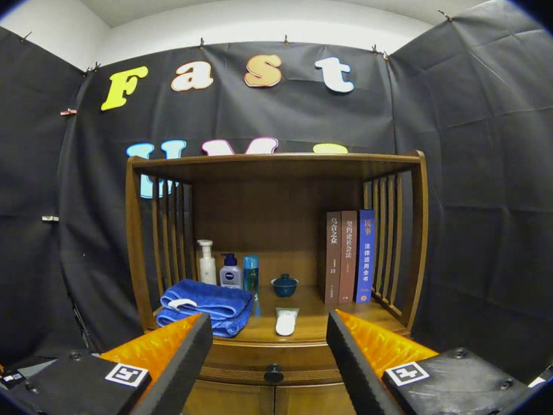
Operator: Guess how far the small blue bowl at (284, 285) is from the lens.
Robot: Roughly 24.9in from the viewpoint.
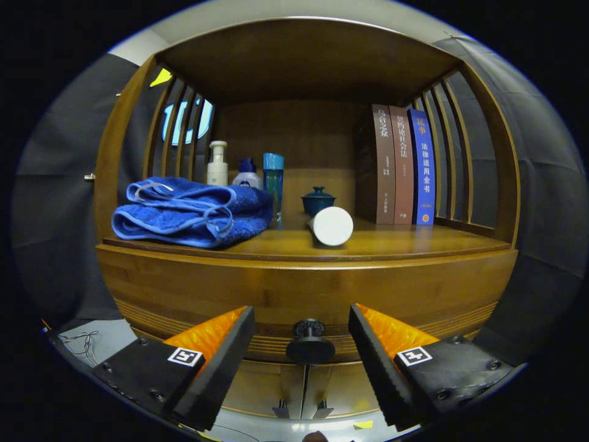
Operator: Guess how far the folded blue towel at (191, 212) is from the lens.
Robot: Roughly 7.1in from the viewpoint.
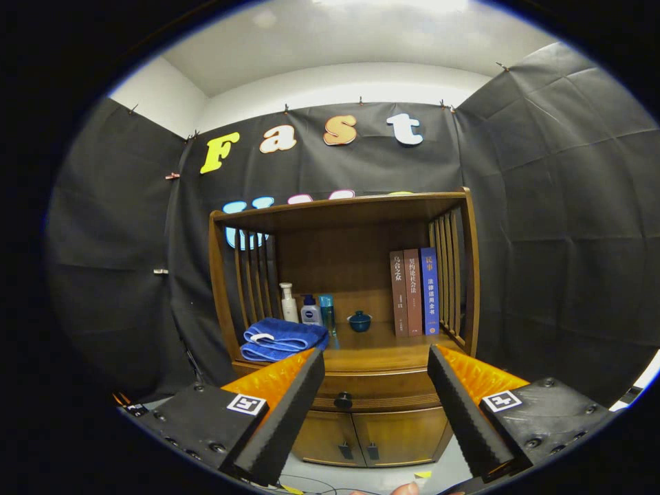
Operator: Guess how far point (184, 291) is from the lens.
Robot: Roughly 46.6in from the viewpoint.
